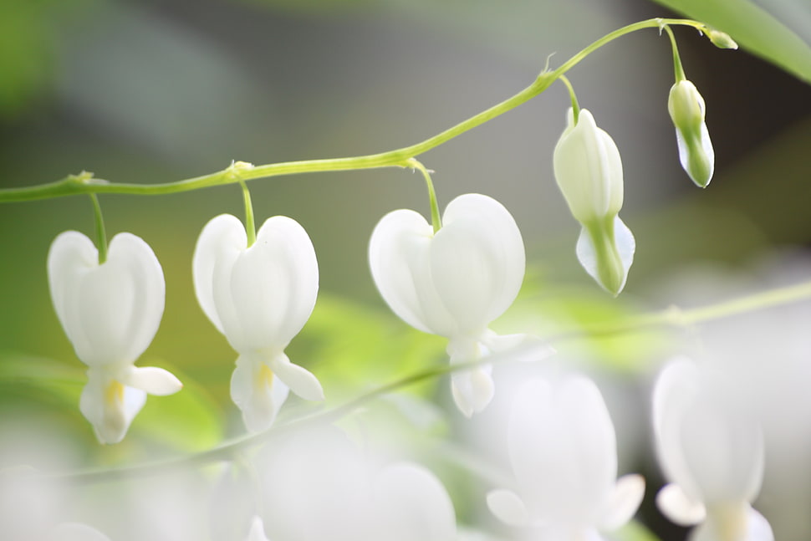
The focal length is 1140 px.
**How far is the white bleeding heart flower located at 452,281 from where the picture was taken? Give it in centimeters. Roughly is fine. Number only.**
15

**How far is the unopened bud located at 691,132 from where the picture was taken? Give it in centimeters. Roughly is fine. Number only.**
14

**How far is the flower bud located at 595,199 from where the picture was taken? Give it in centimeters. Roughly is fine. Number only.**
14

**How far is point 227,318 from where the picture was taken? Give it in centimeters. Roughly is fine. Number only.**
15

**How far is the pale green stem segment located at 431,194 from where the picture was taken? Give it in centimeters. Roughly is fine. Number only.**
15

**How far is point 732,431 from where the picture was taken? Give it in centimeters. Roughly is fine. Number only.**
16

